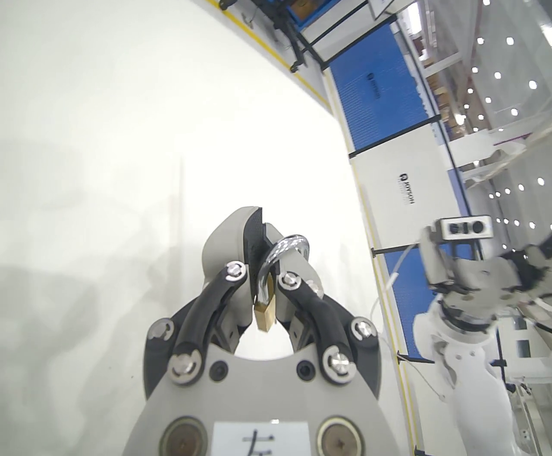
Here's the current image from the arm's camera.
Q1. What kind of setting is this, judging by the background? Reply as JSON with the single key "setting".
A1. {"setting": "large indoor hall or workspace"}

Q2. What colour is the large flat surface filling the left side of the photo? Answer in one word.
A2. White

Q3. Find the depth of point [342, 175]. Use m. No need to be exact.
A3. The estimated depth of point [342, 175] from the camera is 0.5 m.

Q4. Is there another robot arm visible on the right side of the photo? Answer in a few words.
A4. Yes, there is one.

